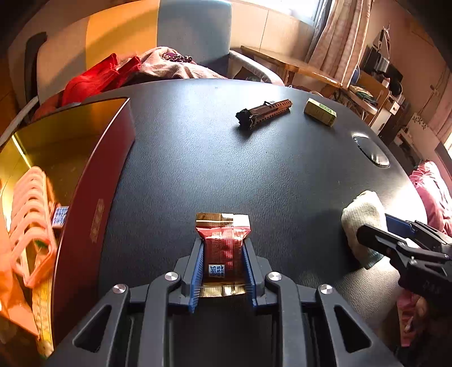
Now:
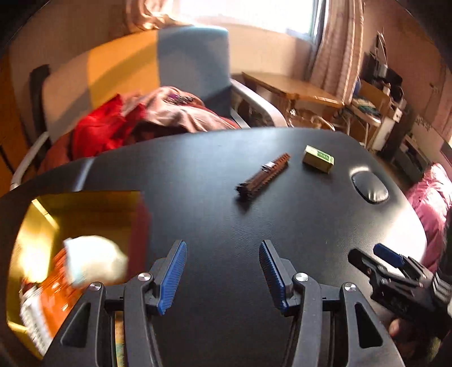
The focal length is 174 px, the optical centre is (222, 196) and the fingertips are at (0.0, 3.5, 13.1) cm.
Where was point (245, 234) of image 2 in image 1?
[244, 159]
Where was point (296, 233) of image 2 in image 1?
[301, 168]
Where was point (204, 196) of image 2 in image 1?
[198, 126]
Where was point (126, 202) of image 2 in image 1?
[109, 117]
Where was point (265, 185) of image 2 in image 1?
[267, 120]
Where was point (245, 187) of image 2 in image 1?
[249, 112]
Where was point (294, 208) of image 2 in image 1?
[298, 146]
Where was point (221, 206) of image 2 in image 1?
[217, 134]
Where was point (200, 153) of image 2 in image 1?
[196, 92]
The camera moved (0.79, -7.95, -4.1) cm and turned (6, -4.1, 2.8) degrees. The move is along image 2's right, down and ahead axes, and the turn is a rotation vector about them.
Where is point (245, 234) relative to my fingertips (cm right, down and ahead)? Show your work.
In image 1: (244, 159)
Lens distortion: small
Corrected for the turn = (244, 159) rotated by (-6, 4.1, -2.8) degrees = (255, 176)
Shift in y = 176 - 234 = -58 px
Pixels from centre = 176 - 196 = -20 px
Depth = (focal length * move down - pixels from centre * move ahead) / shift = (174 * (-7.95) - (-20) * (-4.1)) / (-58) = (-1383.3 - 82) / (-58) = -1465.3 / (-58) = 25.3 cm
Right of the camera = (x - centre x) * depth / focal length = (245 - 222) * 25.3 / 174 = 3.3 cm
Down from the camera = (y - centre y) * depth / focal length = (234 - 196) * 25.3 / 174 = 5.5 cm
Offset = (right, down, depth) - fingertips = (3.3, 5.5, 25.3) - (0.0, 3.5, 13.1) = (3.3, 2.0, 12.2) cm
Would closing now pinch that exact spot? no
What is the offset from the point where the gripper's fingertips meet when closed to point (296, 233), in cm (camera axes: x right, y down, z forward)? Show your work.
In image 1: (301, 168)
Lens distortion: too large to triangulate
Estimated depth ~ 25.1 cm
Right of the camera ~ 11.6 cm
Down from the camera ~ 5.7 cm
Offset = (right, down, depth) - fingertips = (11.6, 5.7, 25.1) - (0.0, 3.5, 13.1) = (11.6, 2.2, 12.0) cm
Would closing now pinch that exact spot? no
